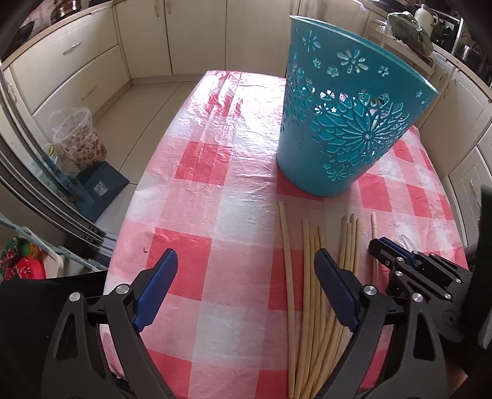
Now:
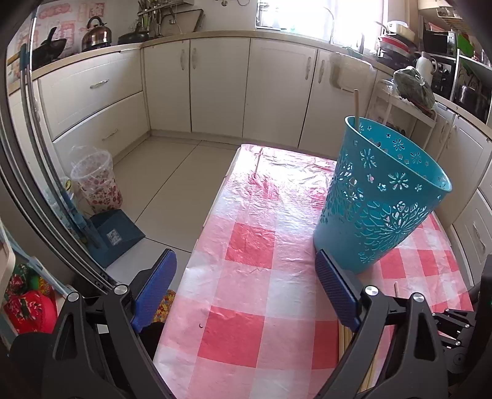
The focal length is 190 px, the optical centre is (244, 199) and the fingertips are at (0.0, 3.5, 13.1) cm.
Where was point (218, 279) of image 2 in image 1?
[166, 198]
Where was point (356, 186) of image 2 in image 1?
[304, 76]
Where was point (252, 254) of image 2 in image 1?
[203, 171]
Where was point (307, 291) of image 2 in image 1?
[264, 211]
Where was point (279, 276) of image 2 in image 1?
[232, 194]
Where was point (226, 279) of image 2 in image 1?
[174, 198]
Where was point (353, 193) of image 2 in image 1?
[302, 86]
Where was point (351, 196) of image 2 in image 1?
[301, 90]
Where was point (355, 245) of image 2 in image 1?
[317, 154]
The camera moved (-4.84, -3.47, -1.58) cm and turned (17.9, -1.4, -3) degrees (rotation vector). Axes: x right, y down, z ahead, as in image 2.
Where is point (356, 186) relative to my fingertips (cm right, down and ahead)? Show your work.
Match in image 1: (304, 76)
Lens distortion: too large to triangulate
Estimated depth ≈ 14.3 cm
Right of the camera ≈ 9.7 cm
Down from the camera ≈ -1.1 cm
Offset = (right, down, depth) - fingertips = (9.7, -1.1, 14.3) - (0.0, 3.5, 13.1) = (9.7, -4.6, 1.2) cm
Would closing now pinch that exact spot? no
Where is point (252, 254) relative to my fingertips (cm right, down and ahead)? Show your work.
Match in image 1: (203, 171)
Lens distortion: small
Corrected for the turn = (203, 171) rotated by (-17.9, 1.4, 3) degrees = (208, 229)
Disparity in x = 208 - 252 = -44 px
Pixels from centre = 208 - 244 = -36 px
Depth = (focal length * move right - pixels from centre * move ahead) / disparity = (190 * (-4.84) - (-36) * (-1.58)) / (-44) = (-919.6 - 56.88) / (-44) = -976.48 / (-44) = 22.2 cm
Right of the camera ≈ 0.9 cm
Down from the camera ≈ 6.7 cm
Offset = (right, down, depth) - fingertips = (0.9, 6.7, 22.2) - (0.0, 3.5, 13.1) = (0.9, 3.2, 9.1) cm
Would closing now pinch that exact spot? no
